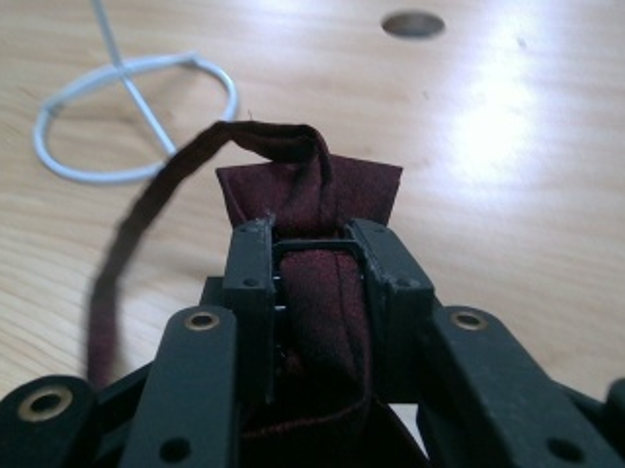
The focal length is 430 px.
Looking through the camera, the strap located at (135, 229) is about 8.5 in away.
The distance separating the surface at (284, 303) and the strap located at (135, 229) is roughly 6.1 in.
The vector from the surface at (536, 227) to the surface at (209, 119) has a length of 7.8 in.
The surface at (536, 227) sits 8.4 in from the camera.
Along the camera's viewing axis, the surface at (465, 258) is 7.9 in out.
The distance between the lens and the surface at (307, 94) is 11.3 in.
